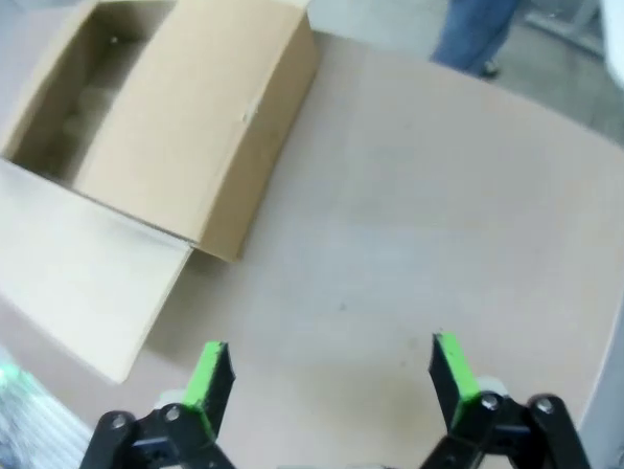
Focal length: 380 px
**Question:** Checking: how far is the point at (65, 3) from my camera right now? Answer in mm.
**Answer:** 1689 millimetres

**Question:** Which is farther out, the point at (409, 423) or the point at (356, 143)?
**Answer:** The point at (356, 143)

**Question:** What's the camera's distance to the point at (290, 443)? Answer in mm.
**Answer:** 344 millimetres

**Question:** Need depth of the point at (534, 68) from the camera. Answer in mm.
**Answer:** 1277 millimetres

**Question:** Camera distance of the point at (509, 275)? Answer in mm.
**Answer:** 344 millimetres

**Question:** What's the camera's distance to the point at (133, 215)? Answer in mm.
**Answer:** 286 millimetres

**Question:** Any idea how far the point at (534, 68) is from the point at (290, 443)? Answer in mm.
**Answer:** 1601 millimetres

